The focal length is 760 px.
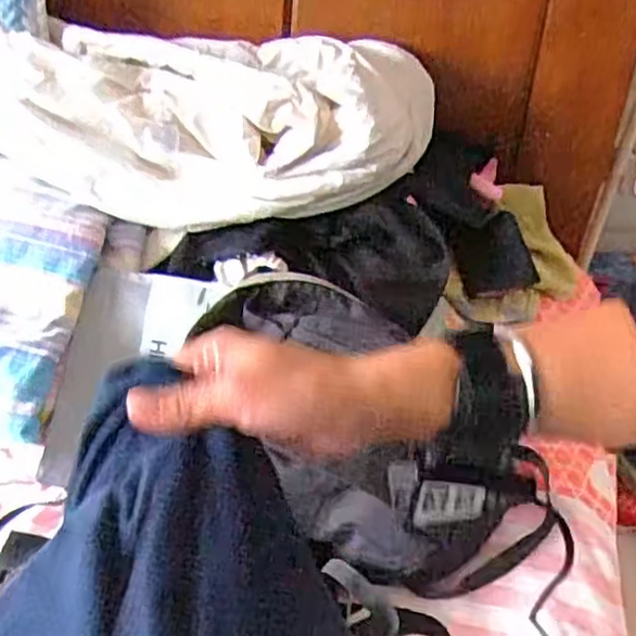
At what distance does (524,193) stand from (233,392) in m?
0.81

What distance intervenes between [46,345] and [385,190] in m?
0.44

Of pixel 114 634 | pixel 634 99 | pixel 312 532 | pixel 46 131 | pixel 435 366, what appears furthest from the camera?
pixel 634 99

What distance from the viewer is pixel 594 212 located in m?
1.31

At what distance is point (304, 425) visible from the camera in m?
0.35

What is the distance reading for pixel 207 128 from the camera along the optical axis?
35.97 inches

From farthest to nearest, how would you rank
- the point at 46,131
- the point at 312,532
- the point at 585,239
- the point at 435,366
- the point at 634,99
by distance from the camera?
the point at 585,239 → the point at 634,99 → the point at 46,131 → the point at 312,532 → the point at 435,366

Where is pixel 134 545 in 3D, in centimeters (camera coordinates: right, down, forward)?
(-7.8, 9.7, 31.5)

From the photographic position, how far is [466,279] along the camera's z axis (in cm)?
96.9

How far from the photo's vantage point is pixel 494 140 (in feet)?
3.84

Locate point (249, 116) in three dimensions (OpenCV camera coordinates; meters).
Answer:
(-0.082, -0.236, 0.897)

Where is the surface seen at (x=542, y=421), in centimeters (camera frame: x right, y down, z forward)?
(11.0, 5.1, 38.2)

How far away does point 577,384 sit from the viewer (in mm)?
381

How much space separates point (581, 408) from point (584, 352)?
0.03 m

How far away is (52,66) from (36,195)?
151 millimetres

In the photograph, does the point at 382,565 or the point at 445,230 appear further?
the point at 445,230

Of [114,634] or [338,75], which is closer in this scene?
[114,634]

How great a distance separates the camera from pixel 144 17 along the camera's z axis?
1159 mm

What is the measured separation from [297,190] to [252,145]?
7.4cm

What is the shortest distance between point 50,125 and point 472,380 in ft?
2.33

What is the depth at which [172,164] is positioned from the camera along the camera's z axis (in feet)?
3.01

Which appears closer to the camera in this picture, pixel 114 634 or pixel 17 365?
pixel 114 634

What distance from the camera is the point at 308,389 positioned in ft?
1.14
